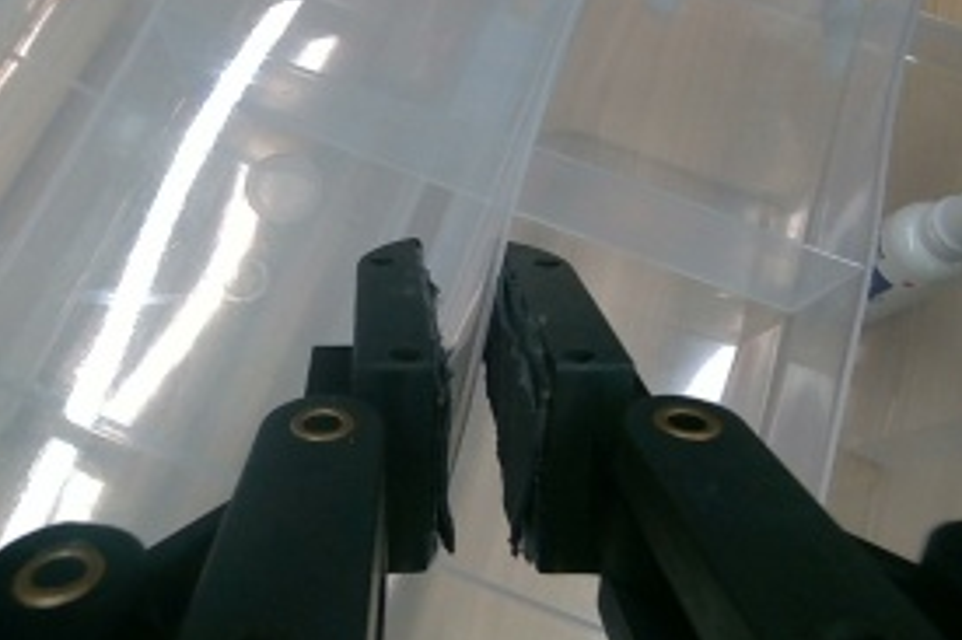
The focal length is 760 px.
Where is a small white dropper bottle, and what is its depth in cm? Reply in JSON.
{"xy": [939, 232], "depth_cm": 24.5}
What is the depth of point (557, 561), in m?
0.085
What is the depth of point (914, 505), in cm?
28.1
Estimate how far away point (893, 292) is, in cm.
27.4
